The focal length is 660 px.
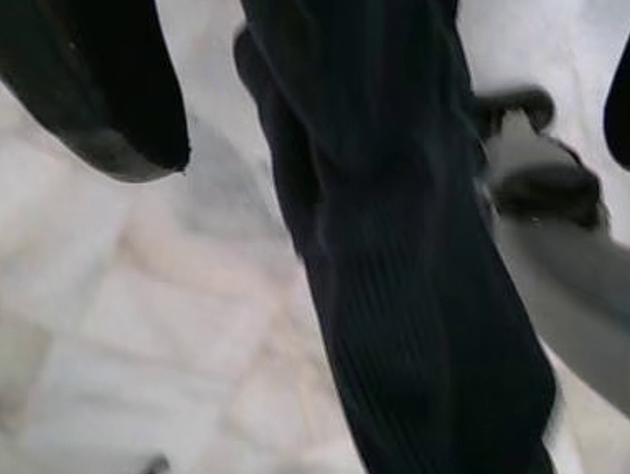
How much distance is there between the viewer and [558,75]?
0.804 meters

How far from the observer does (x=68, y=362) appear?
0.998 m

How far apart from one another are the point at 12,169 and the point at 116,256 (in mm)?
174

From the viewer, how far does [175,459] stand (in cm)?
109.2

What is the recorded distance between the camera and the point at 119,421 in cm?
105.2

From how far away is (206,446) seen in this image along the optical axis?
3.551 ft

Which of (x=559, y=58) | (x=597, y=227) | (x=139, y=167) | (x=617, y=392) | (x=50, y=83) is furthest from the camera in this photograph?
(x=559, y=58)

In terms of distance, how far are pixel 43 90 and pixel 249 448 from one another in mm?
1083

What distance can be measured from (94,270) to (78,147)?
900 mm

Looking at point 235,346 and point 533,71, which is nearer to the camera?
point 533,71

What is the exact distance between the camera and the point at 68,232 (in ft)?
2.981

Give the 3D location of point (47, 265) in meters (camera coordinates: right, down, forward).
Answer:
(-0.370, 0.038, 0.930)

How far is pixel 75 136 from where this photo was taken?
0.077m

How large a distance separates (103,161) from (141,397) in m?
1.010

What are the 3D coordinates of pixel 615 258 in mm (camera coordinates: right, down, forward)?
(163, 12, 352)

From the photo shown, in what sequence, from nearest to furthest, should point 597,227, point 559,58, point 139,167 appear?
point 139,167 → point 597,227 → point 559,58

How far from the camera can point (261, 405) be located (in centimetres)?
105.0

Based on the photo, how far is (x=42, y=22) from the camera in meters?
0.061

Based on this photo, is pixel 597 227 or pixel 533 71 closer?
pixel 597 227

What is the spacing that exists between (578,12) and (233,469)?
2.824 ft

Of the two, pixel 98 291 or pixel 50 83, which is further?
pixel 98 291

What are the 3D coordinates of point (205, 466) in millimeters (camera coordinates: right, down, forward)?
(-179, 375, 1103)
